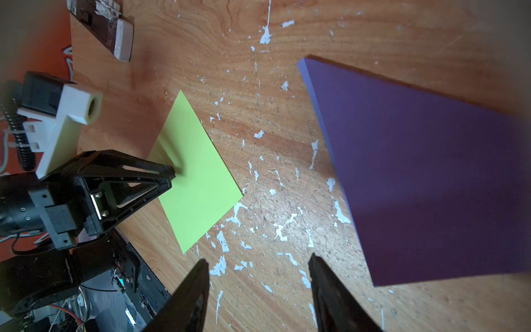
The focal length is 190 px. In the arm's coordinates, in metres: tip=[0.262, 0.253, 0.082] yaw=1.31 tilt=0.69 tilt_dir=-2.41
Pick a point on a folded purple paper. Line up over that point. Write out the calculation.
Folded purple paper: at (430, 172)
Where the gripper would land: (309, 221)
Error right in the picture ≈ 0.070 m
Error up in the picture ≈ 0.045 m
Picture right, in the arm's axes = (cos(yaw), sin(yaw)) = (cos(1.31), sin(1.31)) = (0.258, 0.966)
Picture up, in the arm's axes = (-sin(yaw), cos(yaw)) = (-0.966, 0.258)
Move = error right · picture right + error up · picture up = 0.070 · (0.258, 0.966) + 0.045 · (-0.966, 0.258) = (-0.025, 0.079) m
Target = tip + move = (0.262, 0.253) + (-0.025, 0.079) = (0.237, 0.332) m
Distance to move = √((-0.025)² + 0.079²) = 0.083 m
Lined up before moving (within 0.02 m)? 0.083 ≥ 0.02, so no
